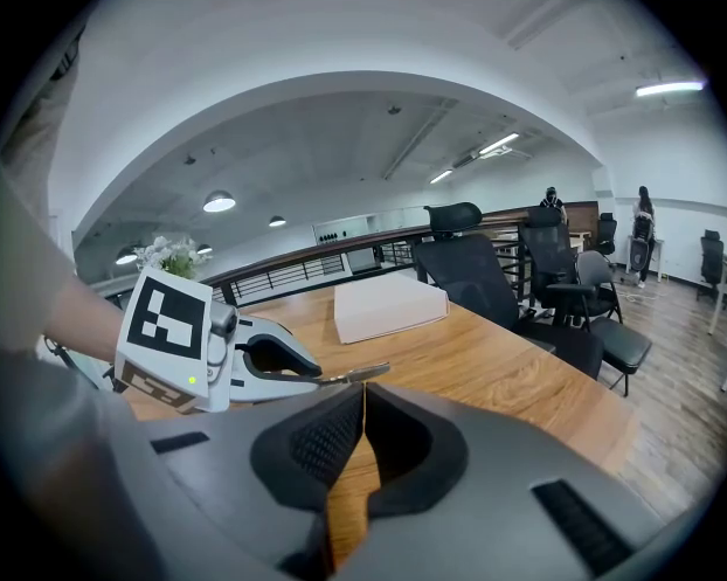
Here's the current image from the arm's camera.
Q: Tell me the distance from the viewpoint to the surface at (330, 150). Roughly is fine. Answer in a sentence.
A: It's roughly 144 inches from the lens.
Q: Tell me how far into the scene the surface at (376, 299) sits, measured from the camera. Roughly is fine. Tell me briefly.
A: About 15 inches from the camera.
Q: Depth to the white box @ (390, 306), please. Roughly is fine. Tell me briefly.
A: 14 inches or so.
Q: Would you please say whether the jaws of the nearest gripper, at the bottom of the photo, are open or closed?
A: The nearest gripper's jaws are closed, with their tips together.
Q: Is the surface at (455, 361) nearer the camera than the surface at (219, 168), or is it the reverse? Answer in a sentence.
A: The surface at (455, 361) sits closer.
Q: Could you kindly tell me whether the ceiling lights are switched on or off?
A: The ceiling lights are switched on.
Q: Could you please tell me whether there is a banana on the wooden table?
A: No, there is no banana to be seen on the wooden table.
